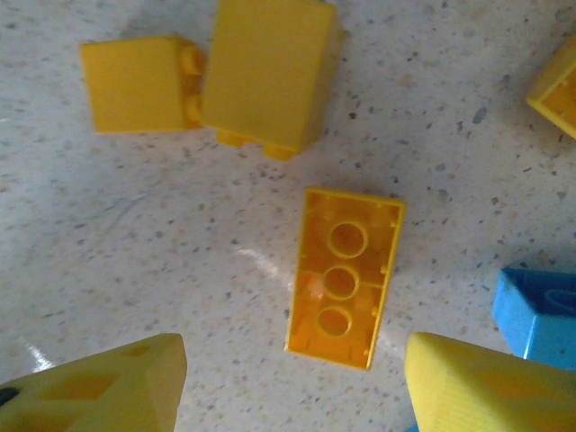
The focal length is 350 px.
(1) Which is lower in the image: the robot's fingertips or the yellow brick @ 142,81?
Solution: The robot's fingertips
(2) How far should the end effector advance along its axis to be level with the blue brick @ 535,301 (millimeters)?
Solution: Approximately 19mm
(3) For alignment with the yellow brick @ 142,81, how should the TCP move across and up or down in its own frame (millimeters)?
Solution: Left 53mm, up 61mm
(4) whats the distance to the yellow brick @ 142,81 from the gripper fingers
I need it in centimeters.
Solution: Approximately 10.2cm
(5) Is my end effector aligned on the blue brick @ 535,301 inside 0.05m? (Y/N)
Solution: N
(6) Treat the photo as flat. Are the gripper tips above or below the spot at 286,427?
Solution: Above
